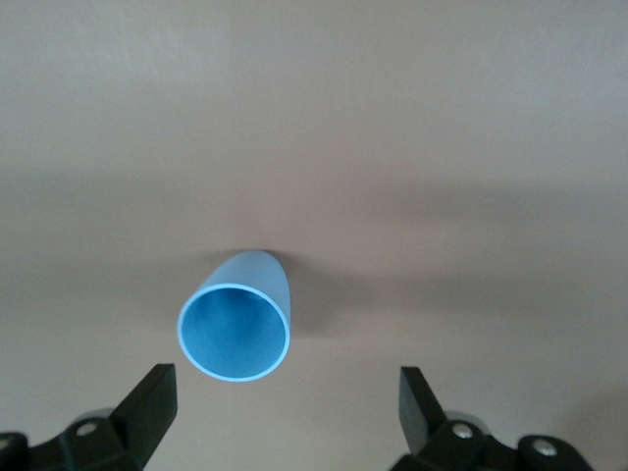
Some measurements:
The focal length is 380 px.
Question: Tell me how far into the scene the spot at (62, 78) sits, measured from the camera.
Answer: 314 mm

Question: Compare the depth of the spot at (564, 133) and the spot at (453, 351). Which is farther?
Answer: the spot at (453, 351)

Question: How far does the spot at (473, 52) lie from the point of view of this shot?
Answer: 299 mm

